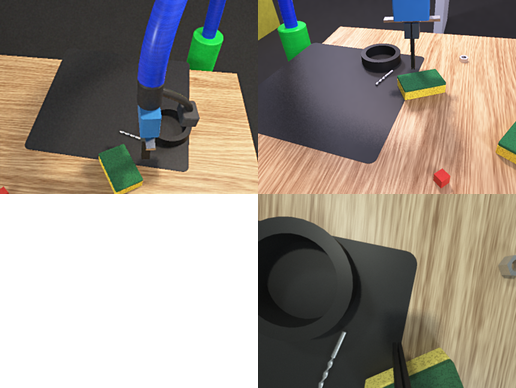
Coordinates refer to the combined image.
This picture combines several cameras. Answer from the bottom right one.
1. How far is the drill bit displaced sideways from the gripper fingers in inches? Reply in plain English.
Maybe 2.5 in left.
2. how far r the fingers from the roll of tape
(Unit: inches) Reply in plain English.
The gap is 4.8 in.
3. Relative to where the hand is now, is the nut left or right? Reply in plain English.
For the nut, it's right.
